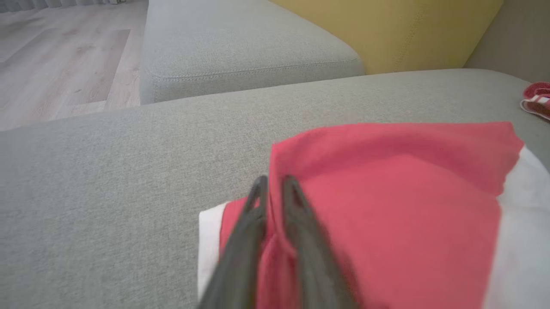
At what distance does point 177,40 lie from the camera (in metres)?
0.478

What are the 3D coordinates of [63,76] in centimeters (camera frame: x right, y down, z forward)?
(-114.8, -47.8, 107.8)

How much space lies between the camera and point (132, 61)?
1234 mm

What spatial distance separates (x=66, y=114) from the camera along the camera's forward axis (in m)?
0.842

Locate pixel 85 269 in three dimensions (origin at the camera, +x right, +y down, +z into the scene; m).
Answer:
(-0.116, 0.065, 0.122)

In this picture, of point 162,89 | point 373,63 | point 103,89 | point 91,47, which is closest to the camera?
point 162,89

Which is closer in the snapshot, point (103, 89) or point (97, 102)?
point (97, 102)

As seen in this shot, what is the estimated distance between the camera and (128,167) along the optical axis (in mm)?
182

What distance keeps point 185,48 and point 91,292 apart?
1.553 feet

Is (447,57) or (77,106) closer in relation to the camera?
(447,57)

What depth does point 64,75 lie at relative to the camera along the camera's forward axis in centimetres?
108.5

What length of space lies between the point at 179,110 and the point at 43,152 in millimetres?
140

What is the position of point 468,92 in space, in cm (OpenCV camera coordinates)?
(30.8, -11.4, 32.2)

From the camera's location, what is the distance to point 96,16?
201.0cm

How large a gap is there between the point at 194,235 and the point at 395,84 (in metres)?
0.358

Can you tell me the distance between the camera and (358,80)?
34.7 centimetres

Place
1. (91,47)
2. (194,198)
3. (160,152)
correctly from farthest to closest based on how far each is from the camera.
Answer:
(91,47), (160,152), (194,198)

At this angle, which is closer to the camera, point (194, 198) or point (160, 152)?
point (194, 198)

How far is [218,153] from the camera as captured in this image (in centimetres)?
19.5

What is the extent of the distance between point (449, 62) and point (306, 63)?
0.427 m

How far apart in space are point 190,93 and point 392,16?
1.680 feet

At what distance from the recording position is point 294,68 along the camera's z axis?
1.566ft

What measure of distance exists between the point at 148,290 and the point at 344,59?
587mm
